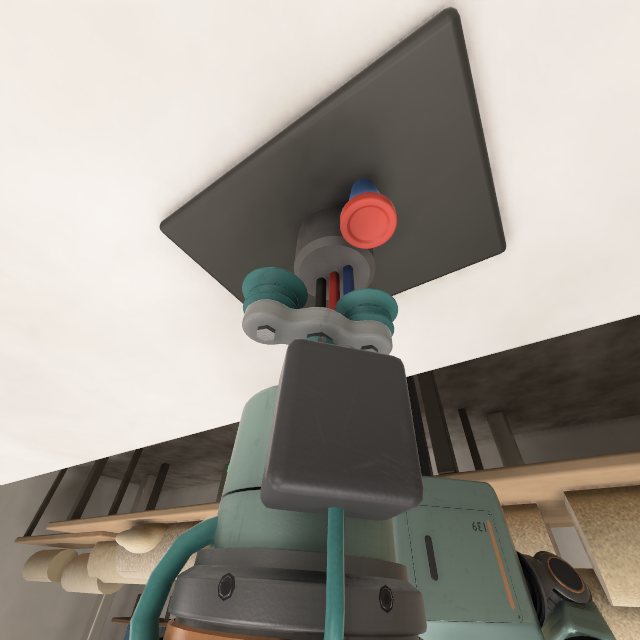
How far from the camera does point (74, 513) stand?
236.9 centimetres

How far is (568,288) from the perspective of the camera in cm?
34.5

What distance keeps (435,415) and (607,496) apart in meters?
0.583

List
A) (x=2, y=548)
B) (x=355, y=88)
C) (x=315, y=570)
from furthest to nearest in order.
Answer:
(x=2, y=548)
(x=355, y=88)
(x=315, y=570)

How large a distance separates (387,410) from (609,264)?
392mm

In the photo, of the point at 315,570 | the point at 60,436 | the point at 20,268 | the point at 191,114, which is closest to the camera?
the point at 315,570

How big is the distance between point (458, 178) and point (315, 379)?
24.2 cm

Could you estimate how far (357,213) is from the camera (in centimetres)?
20.9

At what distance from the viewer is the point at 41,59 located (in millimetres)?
207

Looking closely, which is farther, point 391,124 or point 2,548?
point 2,548

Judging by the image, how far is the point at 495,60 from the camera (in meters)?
0.200

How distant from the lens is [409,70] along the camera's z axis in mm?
193

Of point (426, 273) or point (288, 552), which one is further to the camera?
point (426, 273)

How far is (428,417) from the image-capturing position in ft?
4.298

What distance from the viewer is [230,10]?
18.6cm

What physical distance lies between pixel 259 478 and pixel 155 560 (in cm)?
244.0

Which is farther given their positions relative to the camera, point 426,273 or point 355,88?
point 426,273

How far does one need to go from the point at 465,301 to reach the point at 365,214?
218 mm

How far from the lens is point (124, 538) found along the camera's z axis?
186.1 cm

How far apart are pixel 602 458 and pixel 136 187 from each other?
135.7 centimetres

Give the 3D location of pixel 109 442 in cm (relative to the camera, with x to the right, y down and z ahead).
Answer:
(-54.2, 31.5, 77.4)

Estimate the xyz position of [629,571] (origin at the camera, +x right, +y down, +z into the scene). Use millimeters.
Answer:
(933, 758, 906)

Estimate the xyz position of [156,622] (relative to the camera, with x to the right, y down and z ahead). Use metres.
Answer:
(-0.037, 0.068, 0.068)
